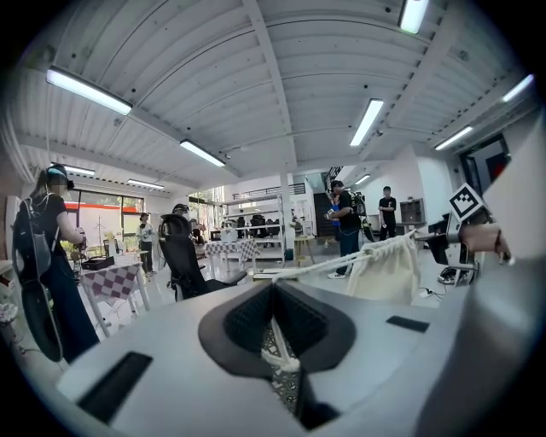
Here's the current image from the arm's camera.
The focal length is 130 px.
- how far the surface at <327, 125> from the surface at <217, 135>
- 219.7 centimeters
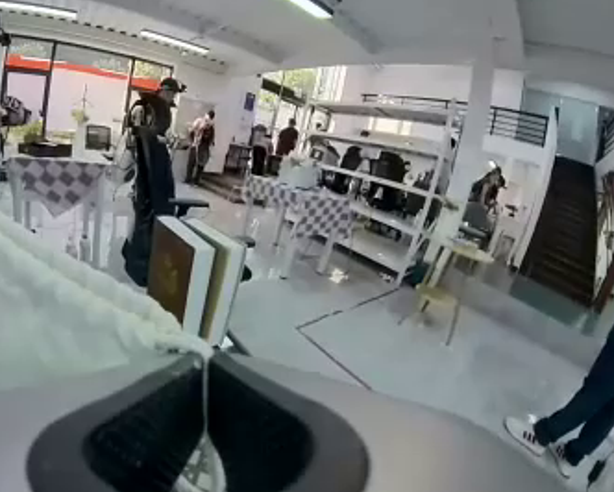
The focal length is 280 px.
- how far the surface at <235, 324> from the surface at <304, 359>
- 47.0 centimeters
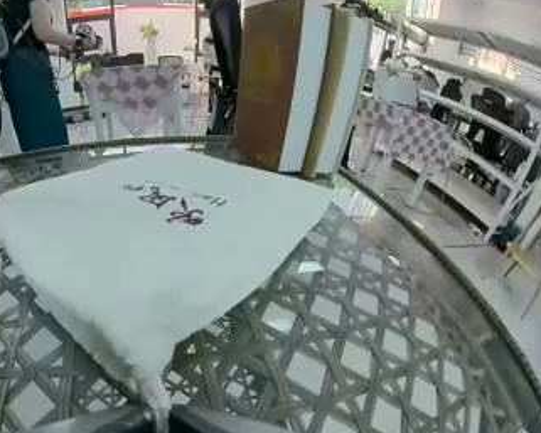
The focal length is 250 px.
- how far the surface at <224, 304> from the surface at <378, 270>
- 16.9 centimeters
